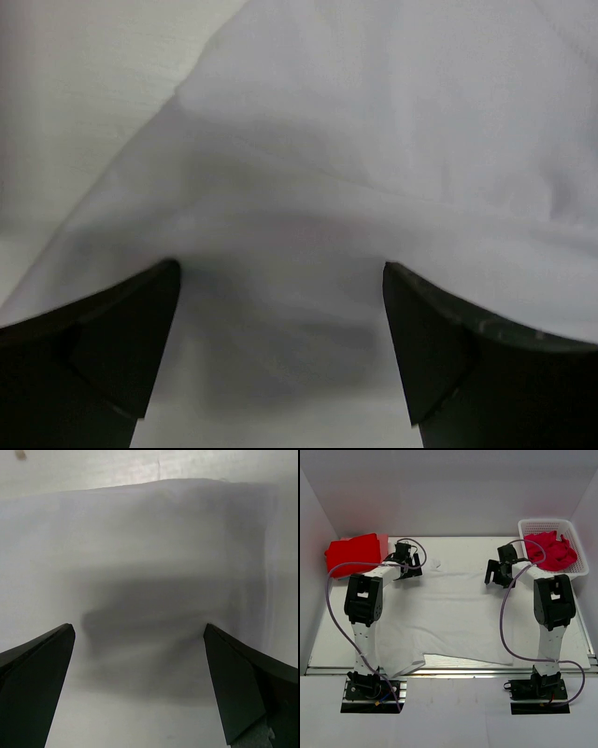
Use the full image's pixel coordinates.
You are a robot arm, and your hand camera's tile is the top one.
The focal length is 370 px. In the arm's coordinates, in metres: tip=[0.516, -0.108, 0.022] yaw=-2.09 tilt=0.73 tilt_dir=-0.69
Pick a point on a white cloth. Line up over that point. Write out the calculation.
White cloth: pixel (373, 141)
Going straight down, the gripper lands at: (277, 265)
Error right in the picture: about 0.039 m
Error up in the picture: about 0.051 m
Picture right, in the arm's axes = (cos(yaw), sin(yaw)) = (cos(-2.09), sin(-2.09)) = (-0.496, -0.868)
Picture up, in the arm's axes = (-sin(yaw), cos(yaw)) = (0.868, -0.496)
Move = error right * picture right + error up * picture up = 0.039 * (-0.496, -0.868) + 0.051 * (0.868, -0.496) = (0.025, -0.059) m
New position = tip + move = (0.516, -0.108) + (0.025, -0.059) = (0.541, -0.167) m
Length of the move = sqrt(0.025^2 + (-0.059)^2) = 0.064 m
Already lined up (within 0.02 m)? 0.064 >= 0.02, so no
